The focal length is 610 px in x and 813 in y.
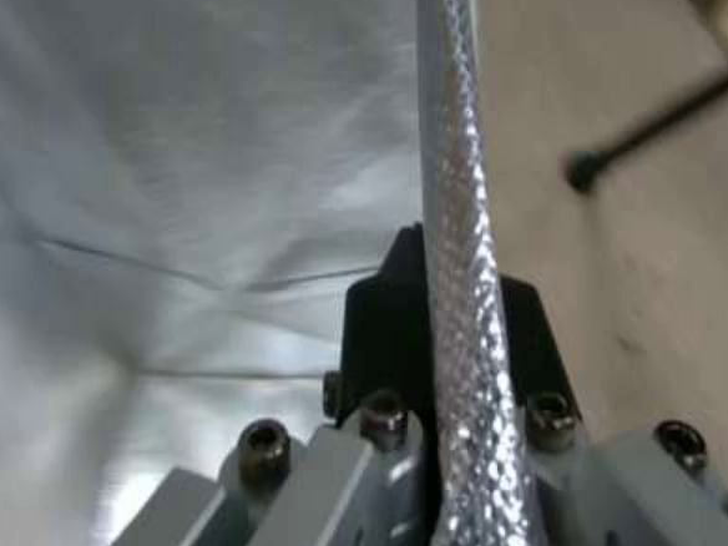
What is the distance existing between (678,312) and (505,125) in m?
0.18

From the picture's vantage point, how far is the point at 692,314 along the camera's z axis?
46.0cm

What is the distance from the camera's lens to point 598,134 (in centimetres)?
53.2

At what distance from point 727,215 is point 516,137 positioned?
0.19 m

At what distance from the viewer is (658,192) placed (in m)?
0.51

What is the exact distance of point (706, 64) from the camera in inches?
24.01

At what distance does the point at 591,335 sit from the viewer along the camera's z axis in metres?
0.43

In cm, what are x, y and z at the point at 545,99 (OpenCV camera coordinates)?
(16.5, -11.8, 54.1)

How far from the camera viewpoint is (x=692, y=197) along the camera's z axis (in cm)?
51.7

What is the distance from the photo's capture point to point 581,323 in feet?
1.44

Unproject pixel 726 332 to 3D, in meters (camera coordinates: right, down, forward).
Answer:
(0.279, 0.034, 0.459)

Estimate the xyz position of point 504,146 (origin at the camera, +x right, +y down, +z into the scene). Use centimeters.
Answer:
(11.9, -8.0, 50.7)

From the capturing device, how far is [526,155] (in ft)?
1.66

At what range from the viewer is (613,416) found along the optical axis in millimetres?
418
